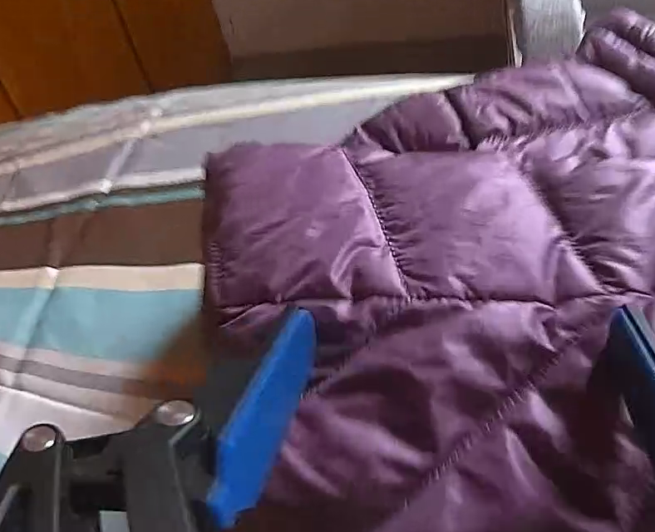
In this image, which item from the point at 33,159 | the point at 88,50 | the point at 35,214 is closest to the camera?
the point at 35,214

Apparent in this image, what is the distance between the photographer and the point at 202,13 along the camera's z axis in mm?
1321

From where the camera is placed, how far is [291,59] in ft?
4.59

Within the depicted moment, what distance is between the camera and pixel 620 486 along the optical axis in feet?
0.33

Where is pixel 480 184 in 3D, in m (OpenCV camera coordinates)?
(0.053, -0.028, 0.173)

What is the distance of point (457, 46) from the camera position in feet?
3.97

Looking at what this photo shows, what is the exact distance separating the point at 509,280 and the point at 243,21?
4.747 feet

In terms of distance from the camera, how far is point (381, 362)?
139 mm

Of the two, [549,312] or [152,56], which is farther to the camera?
[152,56]

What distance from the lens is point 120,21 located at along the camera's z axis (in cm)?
105.8

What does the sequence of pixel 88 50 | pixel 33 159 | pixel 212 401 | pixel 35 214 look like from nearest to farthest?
pixel 212 401
pixel 35 214
pixel 33 159
pixel 88 50

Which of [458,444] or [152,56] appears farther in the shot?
[152,56]

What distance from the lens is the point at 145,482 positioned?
0.07 m

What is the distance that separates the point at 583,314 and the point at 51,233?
33.9 cm

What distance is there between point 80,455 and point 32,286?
26.3 centimetres

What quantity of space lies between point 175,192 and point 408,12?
1107 millimetres

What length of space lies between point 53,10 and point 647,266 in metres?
1.14

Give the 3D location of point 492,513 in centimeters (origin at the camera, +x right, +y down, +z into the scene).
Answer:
(3.5, 6.1, 10.9)

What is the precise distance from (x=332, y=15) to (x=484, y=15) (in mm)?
411

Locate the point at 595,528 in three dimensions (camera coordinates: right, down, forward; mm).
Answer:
(57, 65, 98)

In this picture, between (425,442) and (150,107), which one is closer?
(425,442)

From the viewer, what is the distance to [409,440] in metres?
0.13

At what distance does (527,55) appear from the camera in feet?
1.41
